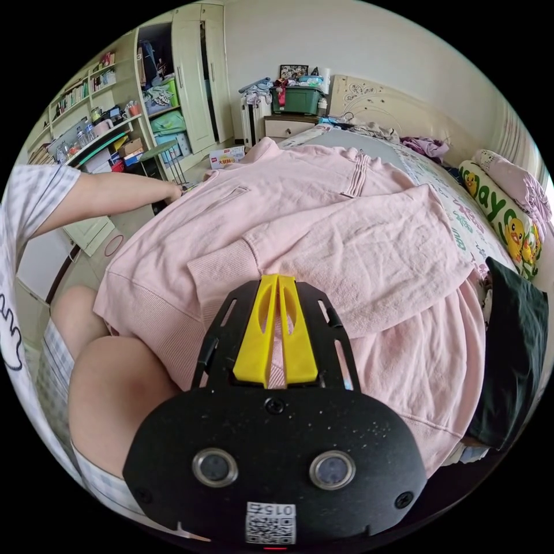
The spot at pixel (270,210) and the spot at pixel (148,256) differ in depth, and the closer of them is the spot at pixel (148,256).
The 3D distance between the spot at pixel (350,296) and the spot at pixel (158,159) comes to 2425 millimeters.
The image puts the spot at pixel (152,337) at a depth of 156 millimeters.
When the spot at pixel (158,159) and the spot at pixel (314,278) are compared by distance to the camera, the closer is the spot at pixel (314,278).
The spot at pixel (350,296) has a depth from the camera of 186 millimeters.
Judging by eye, the spot at pixel (226,277) is 192 millimeters from the camera.
